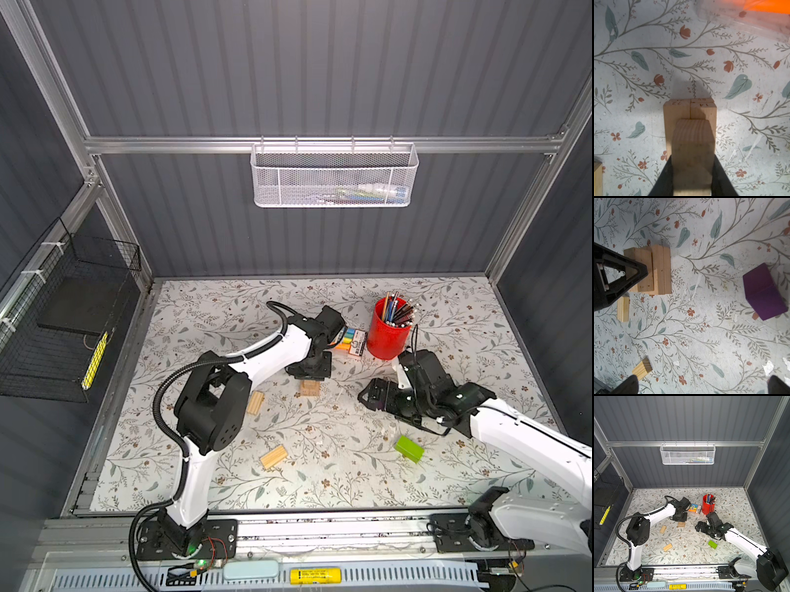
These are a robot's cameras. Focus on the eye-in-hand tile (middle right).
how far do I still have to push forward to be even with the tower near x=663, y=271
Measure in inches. 6.3 inches.
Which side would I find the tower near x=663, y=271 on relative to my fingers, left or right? Left.
